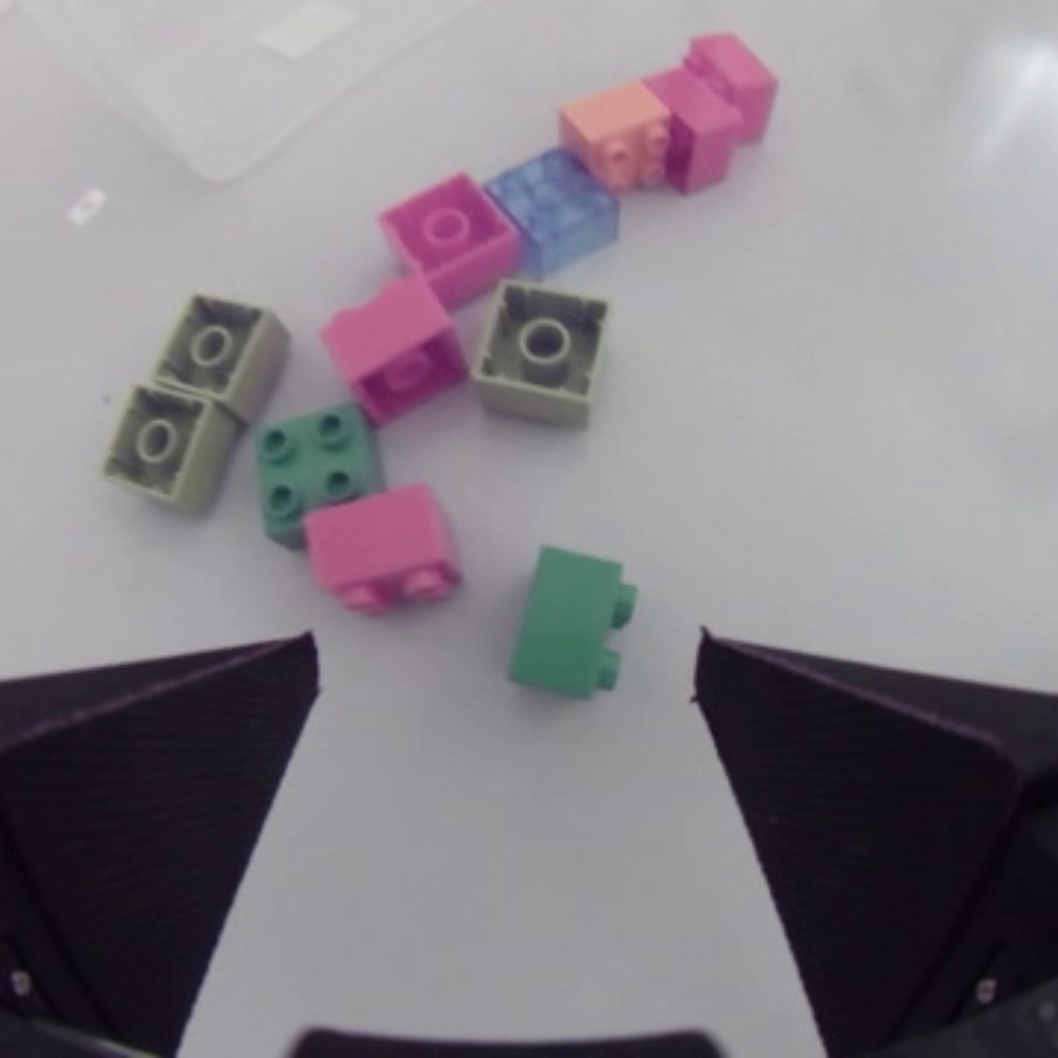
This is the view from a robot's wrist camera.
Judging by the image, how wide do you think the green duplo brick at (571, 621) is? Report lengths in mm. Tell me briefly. To fit around the green duplo brick at (571, 621), the fingers should spread 19 mm.
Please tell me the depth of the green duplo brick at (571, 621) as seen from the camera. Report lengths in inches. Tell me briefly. The range from the camera to the green duplo brick at (571, 621) is 5.6 in.
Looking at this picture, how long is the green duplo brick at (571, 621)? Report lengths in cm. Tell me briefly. The span of the green duplo brick at (571, 621) along its longest direction is 3.1 cm.
